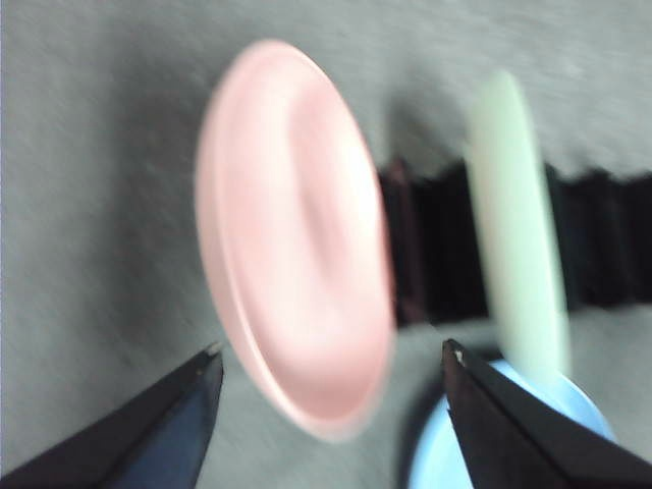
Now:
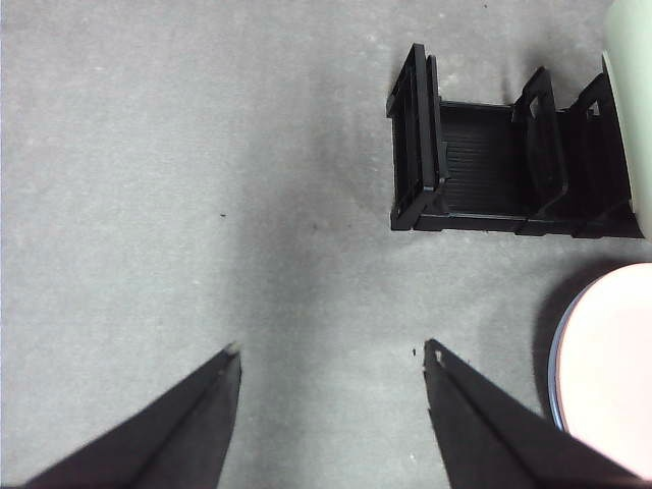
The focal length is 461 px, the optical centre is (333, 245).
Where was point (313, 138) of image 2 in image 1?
[122, 228]
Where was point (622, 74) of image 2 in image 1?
[485, 203]
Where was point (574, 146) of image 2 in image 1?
[433, 226]
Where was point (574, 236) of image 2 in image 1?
[432, 322]
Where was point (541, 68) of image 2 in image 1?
[399, 158]
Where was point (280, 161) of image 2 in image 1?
[74, 267]
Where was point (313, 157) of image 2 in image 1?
[123, 256]
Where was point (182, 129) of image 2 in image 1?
out of view
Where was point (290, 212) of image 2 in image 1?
[92, 339]
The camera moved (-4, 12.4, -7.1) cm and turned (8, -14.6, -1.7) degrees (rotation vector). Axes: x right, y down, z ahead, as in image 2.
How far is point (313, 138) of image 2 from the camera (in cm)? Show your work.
In image 1: (122, 228)
Lens distortion: small
Without the rotation = (122, 228) rotated by (-8, 14.6, 1.7) degrees = (251, 288)
Shift in y = 288 − 138 = 150 px
Pixels from centre = 288 − 245 = 43 px
Depth = (focal length × move down − pixels from centre × move ahead) / shift = (461 × 12.4 − 43 × (-7.1)) / 150 = (5716.4 − (-305.3)) / 150 = 6021.7 / 150 = 40.1 cm
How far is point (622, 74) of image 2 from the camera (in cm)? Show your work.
In image 1: (485, 203)
Lens distortion: small
Without the rotation = (485, 203) rotated by (-8, 14.6, 1.7) degrees = (631, 274)
Shift in y = 274 − 74 = 200 px
Pixels from centre = 274 − 245 = 29 px
Depth = (focal length × move down − pixels from centre × move ahead) / shift = (461 × 12.4 − 29 × (-7.1)) / 200 = (5716.4 − (-205.9)) / 200 = 5922.3 / 200 = 29.6 cm
